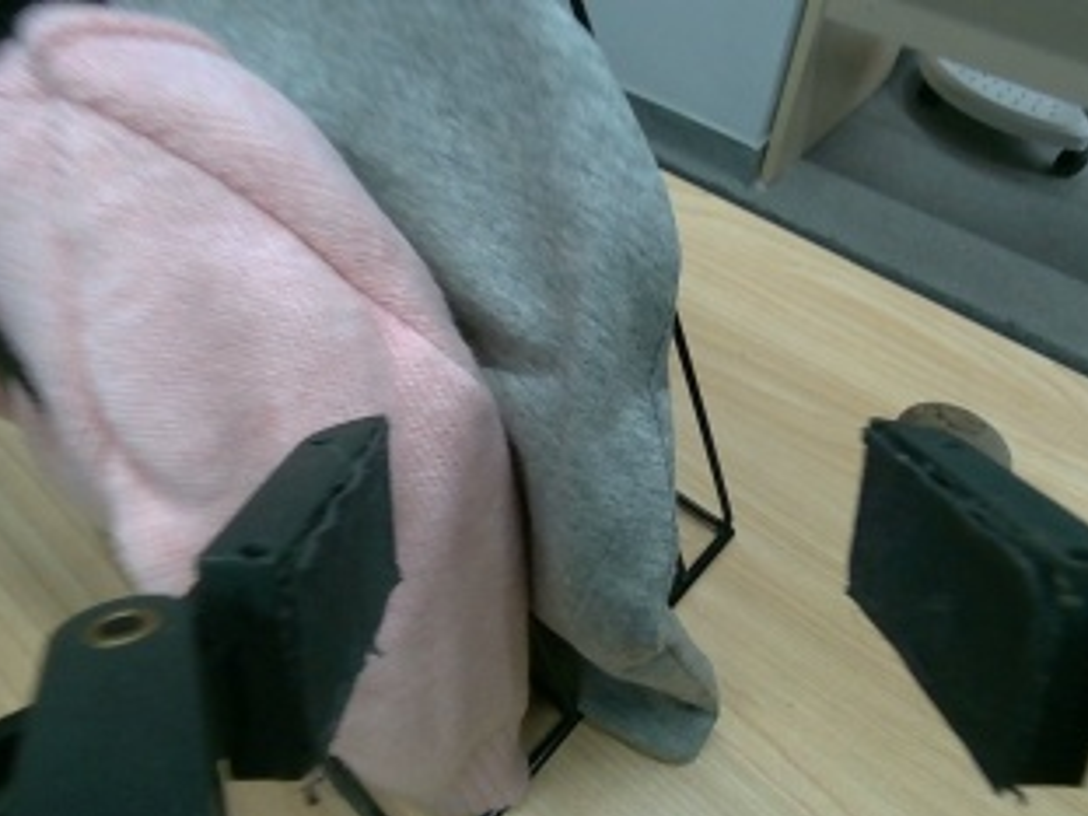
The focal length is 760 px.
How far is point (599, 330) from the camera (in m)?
0.137
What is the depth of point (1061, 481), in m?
0.317
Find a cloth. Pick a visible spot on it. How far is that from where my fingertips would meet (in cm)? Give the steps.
Where the fingertips would meet: pixel (617, 478), depth: about 11.2 cm
Cloth: pixel (187, 264), depth: about 11.4 cm
Forward = object depth - fingertip depth = 11.4 - 11.2 = 0.2 cm
Right of the fingertips: about -6.5 cm
Down from the fingertips: about -3.2 cm
Distance = sqrt(forward^2 + right^2 + down^2) = sqrt(0.2^2 + (-6.5)^2 + (-3.2)^2) = 7.2 cm
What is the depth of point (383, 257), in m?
0.131
